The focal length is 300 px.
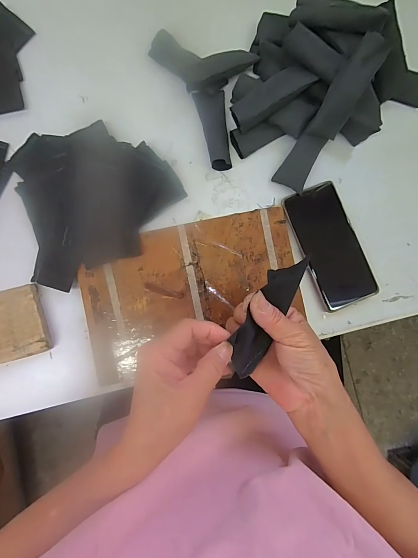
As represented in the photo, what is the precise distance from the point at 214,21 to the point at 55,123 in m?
0.265

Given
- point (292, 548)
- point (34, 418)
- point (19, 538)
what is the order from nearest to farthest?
point (292, 548), point (19, 538), point (34, 418)

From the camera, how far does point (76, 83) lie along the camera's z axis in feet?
1.312

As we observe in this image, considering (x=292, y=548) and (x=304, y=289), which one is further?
(x=304, y=289)

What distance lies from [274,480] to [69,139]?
447 millimetres

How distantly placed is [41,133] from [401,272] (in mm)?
514

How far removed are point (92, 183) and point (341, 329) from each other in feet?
1.236

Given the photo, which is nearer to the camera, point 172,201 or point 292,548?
point 292,548

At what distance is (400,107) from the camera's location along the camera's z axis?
0.421 metres

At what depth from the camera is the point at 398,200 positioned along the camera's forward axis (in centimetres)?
41.5

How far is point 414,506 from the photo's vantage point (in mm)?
255

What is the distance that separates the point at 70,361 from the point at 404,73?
1.848 feet

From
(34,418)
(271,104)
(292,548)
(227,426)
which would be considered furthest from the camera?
(34,418)

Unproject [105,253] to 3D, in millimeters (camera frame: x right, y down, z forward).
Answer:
(-129, -32, 376)

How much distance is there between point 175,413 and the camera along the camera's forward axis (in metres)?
0.213

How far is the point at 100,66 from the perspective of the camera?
1.316 feet

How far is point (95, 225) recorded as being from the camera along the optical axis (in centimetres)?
37.6

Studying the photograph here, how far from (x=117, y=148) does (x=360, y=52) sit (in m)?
0.293

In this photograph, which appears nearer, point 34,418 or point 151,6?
point 151,6

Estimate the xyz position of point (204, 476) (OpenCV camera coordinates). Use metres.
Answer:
(-0.004, 0.179, 0.272)

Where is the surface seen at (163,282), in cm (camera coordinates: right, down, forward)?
(-5.8, 0.4, 38.1)

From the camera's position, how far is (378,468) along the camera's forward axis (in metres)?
0.255

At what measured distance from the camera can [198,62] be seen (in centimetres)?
38.8
